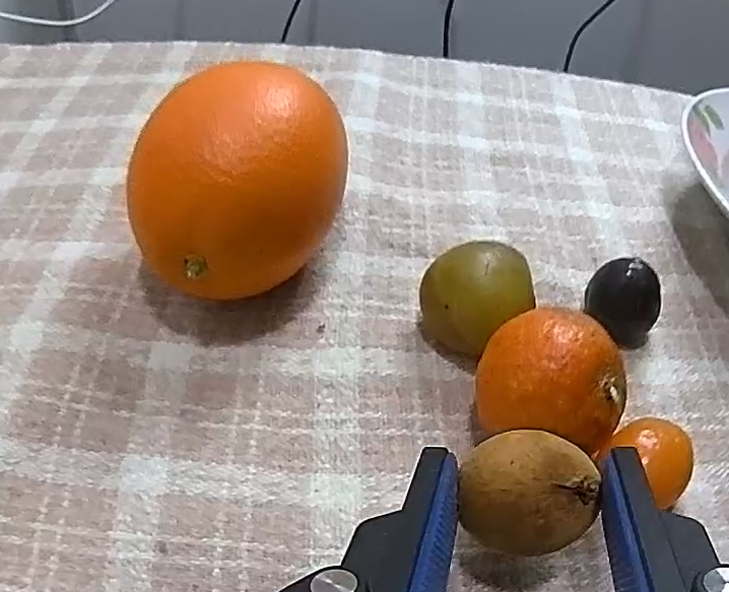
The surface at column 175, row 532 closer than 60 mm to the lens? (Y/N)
N

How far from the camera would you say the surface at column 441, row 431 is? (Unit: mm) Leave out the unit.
163

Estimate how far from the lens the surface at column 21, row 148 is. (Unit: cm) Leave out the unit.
23.8

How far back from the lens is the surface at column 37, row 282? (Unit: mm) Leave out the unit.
190

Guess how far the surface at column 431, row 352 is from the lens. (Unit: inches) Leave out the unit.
7.1

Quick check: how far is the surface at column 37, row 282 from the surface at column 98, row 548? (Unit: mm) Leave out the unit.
96

